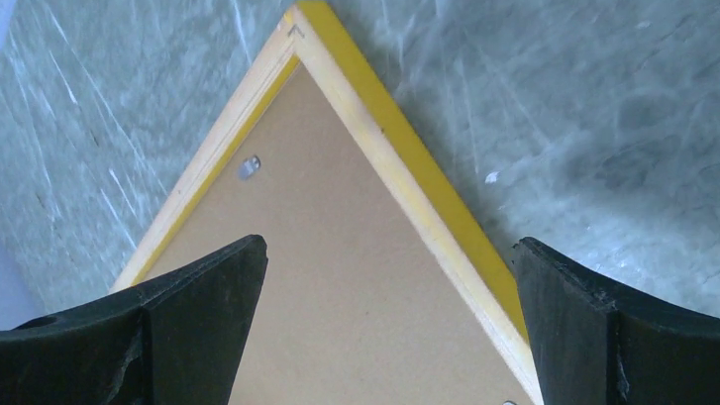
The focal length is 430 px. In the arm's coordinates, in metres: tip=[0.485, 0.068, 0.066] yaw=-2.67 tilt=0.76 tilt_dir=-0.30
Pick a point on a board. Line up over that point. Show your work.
Board: at (372, 355)
Where the gripper would land: (443, 209)
Gap right in the picture ≈ -0.052 m
Gap up in the picture ≈ -0.113 m
Picture right, in the arm's axes = (cos(yaw), sin(yaw)) = (cos(-2.67), sin(-2.67)) = (-0.891, -0.454)
Picture up, in the arm's axes = (-sin(yaw), cos(yaw)) = (0.454, -0.891)
Move = gap right * picture right + gap up * picture up = -0.052 * (-0.891, -0.454) + (-0.113) * (0.454, -0.891) = (-0.005, 0.124) m
Goal = tip + move = (0.485, 0.068) + (-0.005, 0.124) = (0.480, 0.192) m
Distance to move = sqrt((-0.005)^2 + 0.124^2) = 0.124 m
Lined up already (within 0.02 m)? 0.124 >= 0.02, so no
